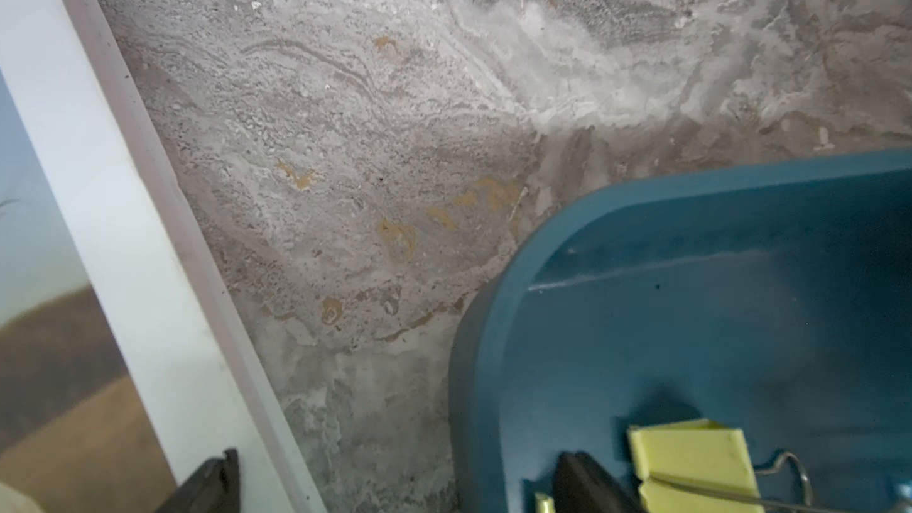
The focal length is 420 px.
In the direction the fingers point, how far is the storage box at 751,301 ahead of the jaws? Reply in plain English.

The approach-axis offset between the TCP and the storage box at 751,301 is 2.8 inches.

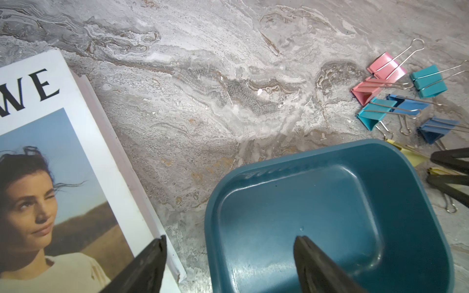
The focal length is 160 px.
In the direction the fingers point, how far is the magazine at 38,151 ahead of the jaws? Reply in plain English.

The approach-axis offset between the TCP and the magazine at 38,151 is 2.7 inches.

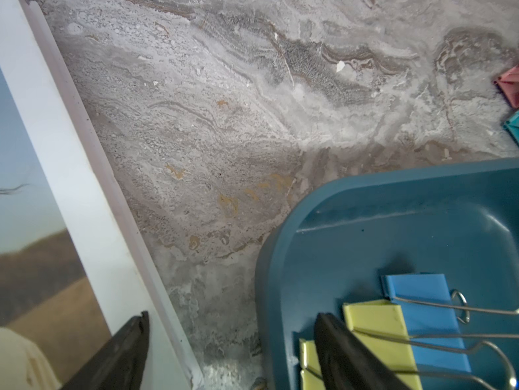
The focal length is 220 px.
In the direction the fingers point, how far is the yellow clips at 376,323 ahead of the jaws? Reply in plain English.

The approach-axis offset between the TCP and the yellow clips at 376,323 is 0.9 inches.

